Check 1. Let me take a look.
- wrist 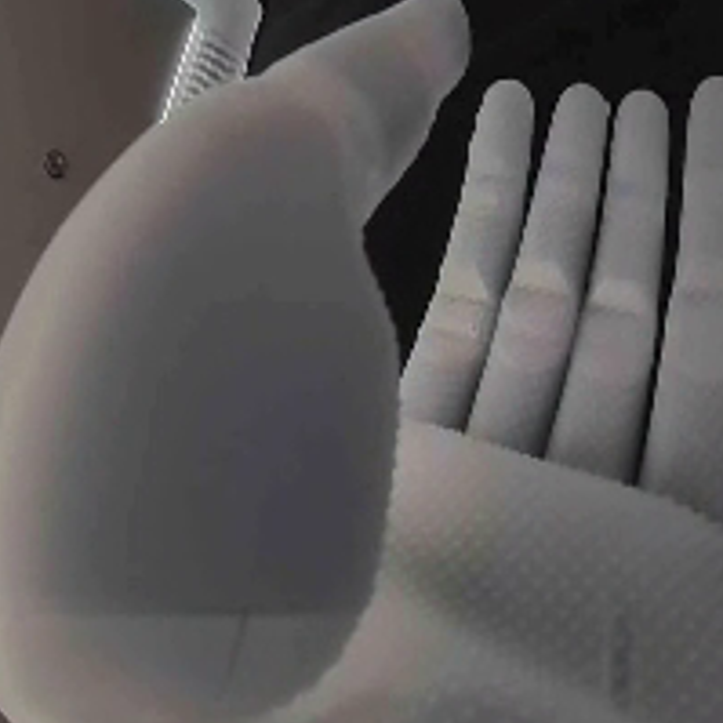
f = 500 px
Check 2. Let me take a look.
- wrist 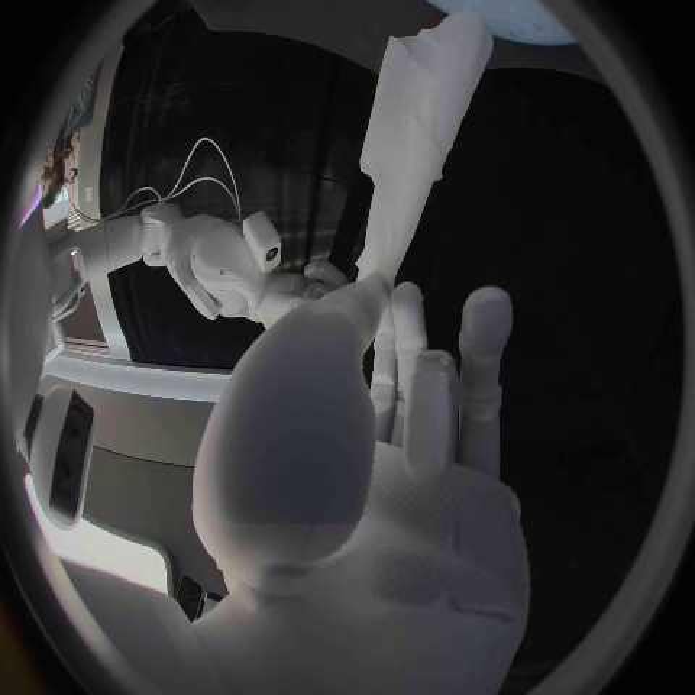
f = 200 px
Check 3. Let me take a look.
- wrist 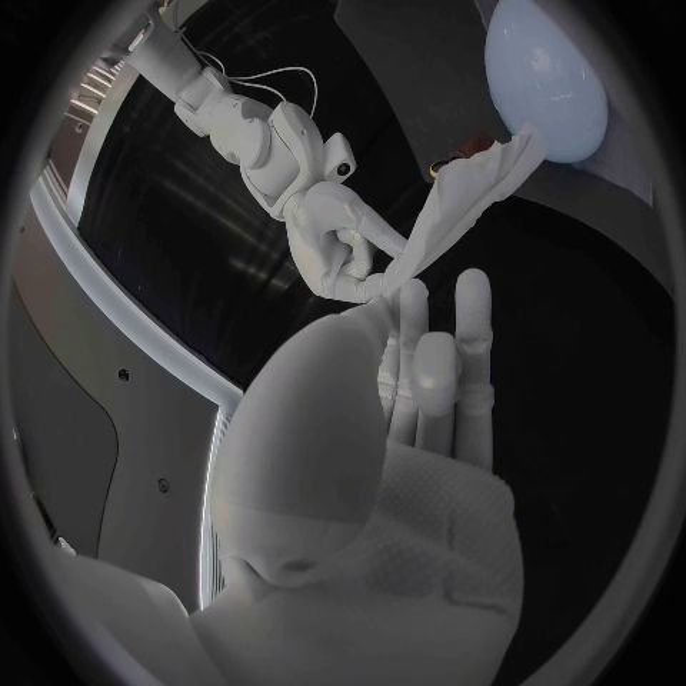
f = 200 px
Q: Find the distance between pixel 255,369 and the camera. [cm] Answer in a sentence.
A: Pixel 255,369 sits about 141 cm away.
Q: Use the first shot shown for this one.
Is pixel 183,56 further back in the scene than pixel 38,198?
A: Yes.
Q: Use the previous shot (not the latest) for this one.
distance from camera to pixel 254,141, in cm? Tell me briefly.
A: About 68 cm.
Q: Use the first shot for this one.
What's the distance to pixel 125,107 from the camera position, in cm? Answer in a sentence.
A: Pixel 125,107 sits about 117 cm away.
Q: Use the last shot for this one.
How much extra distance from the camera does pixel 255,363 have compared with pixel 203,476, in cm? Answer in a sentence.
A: I'd say 50 cm.
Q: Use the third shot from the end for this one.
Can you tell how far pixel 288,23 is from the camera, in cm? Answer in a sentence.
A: The depth is 123 cm.
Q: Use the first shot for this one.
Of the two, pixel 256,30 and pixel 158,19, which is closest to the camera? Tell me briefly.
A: Going with pixel 158,19.
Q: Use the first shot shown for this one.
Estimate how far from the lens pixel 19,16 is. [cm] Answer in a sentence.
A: That's 93 cm.
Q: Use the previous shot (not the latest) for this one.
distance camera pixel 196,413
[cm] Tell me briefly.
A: 112 cm.
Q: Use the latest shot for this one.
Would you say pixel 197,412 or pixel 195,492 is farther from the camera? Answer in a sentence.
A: Pixel 197,412 lies farther out.
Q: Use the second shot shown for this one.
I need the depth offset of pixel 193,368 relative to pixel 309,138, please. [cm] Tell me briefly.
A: By about 52 cm.
